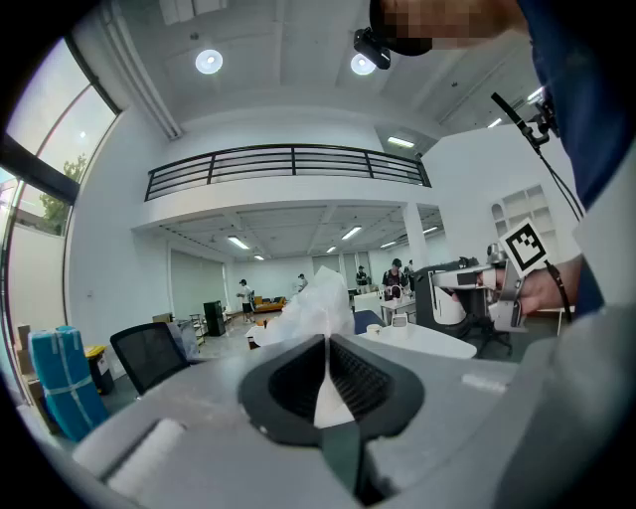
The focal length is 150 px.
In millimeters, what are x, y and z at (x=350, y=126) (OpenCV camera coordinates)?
(675, -3151, 2864)

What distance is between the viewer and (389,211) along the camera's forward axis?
11.434 feet

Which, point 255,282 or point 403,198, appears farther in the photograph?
point 255,282

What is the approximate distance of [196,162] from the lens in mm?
2067

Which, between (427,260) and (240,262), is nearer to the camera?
(427,260)

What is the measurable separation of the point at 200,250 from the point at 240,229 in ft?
7.544

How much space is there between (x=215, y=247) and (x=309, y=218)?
350.5 cm

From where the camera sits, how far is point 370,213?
3.553 m

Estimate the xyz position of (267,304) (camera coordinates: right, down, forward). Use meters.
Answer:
(-2.318, 1.981, 6.062)

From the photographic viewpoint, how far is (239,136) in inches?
92.15

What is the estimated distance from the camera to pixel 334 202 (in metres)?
2.432

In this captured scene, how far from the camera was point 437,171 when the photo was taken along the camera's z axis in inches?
98.22

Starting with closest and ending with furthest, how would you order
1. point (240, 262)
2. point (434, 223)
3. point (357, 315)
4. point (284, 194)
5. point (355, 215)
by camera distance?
point (357, 315) → point (284, 194) → point (355, 215) → point (434, 223) → point (240, 262)

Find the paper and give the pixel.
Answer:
[315,298]

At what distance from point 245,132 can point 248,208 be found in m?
1.877

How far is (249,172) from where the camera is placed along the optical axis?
7.458 feet

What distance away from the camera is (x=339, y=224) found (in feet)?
13.132

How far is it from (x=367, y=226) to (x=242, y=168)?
358.6cm
